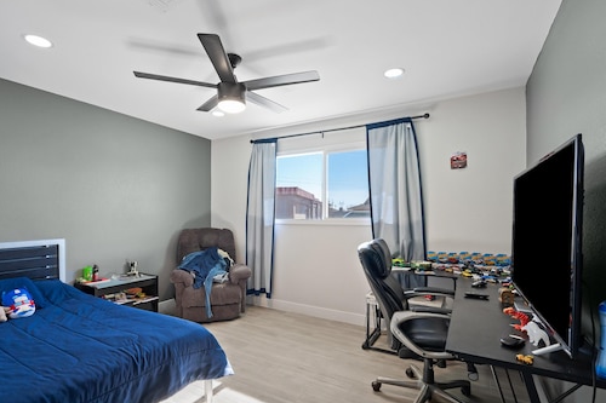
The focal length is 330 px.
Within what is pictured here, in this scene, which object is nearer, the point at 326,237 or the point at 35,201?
the point at 35,201

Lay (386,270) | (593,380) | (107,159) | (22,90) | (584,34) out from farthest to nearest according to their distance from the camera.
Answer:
(107,159) → (22,90) → (386,270) → (584,34) → (593,380)

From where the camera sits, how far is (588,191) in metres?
1.49

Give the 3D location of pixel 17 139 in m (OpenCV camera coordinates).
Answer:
(-2.58, -0.55, 2.85)

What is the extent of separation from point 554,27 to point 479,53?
489mm

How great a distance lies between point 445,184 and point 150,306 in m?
3.45

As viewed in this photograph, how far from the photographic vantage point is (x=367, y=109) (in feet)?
12.3

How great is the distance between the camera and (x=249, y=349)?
3.04 metres

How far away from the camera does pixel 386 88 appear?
317 cm

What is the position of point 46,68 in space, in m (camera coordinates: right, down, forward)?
(-2.07, -1.07, 2.59)

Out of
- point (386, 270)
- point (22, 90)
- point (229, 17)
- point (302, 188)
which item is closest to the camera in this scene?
point (229, 17)

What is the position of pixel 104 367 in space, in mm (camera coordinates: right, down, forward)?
(-1018, 854, 1587)

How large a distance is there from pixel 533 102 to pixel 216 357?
3090 mm

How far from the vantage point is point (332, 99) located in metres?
3.42

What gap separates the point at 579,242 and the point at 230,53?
2.26 m

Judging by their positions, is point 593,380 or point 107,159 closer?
point 593,380

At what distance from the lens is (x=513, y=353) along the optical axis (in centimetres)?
128

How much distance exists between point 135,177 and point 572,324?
4085 mm

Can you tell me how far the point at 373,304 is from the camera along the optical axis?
3.38 metres

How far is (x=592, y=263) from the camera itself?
55.8 inches

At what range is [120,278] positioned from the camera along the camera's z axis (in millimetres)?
3429

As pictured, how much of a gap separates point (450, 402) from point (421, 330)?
1.85ft

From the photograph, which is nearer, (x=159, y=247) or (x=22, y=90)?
(x=22, y=90)
